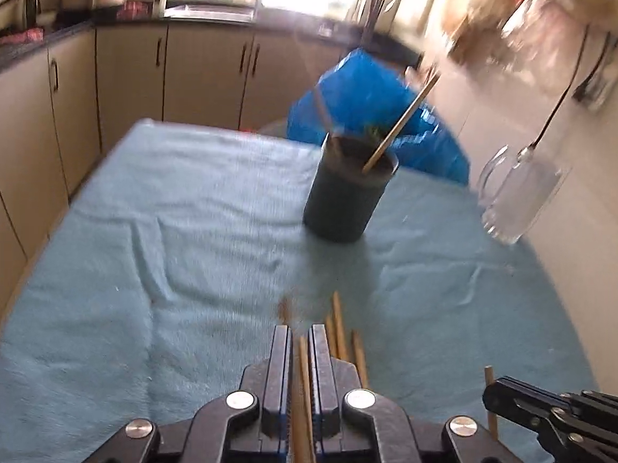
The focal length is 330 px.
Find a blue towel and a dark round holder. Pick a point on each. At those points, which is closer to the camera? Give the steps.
Blue towel: at (208, 278), depth ≈ 29.4 cm
Dark round holder: at (347, 197), depth ≈ 32.6 cm
Depths: 29.4 < 32.6
Closer: blue towel
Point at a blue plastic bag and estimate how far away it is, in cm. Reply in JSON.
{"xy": [374, 106], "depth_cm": 73.8}
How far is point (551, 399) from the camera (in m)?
0.125
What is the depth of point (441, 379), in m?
0.274
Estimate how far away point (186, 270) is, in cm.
29.2
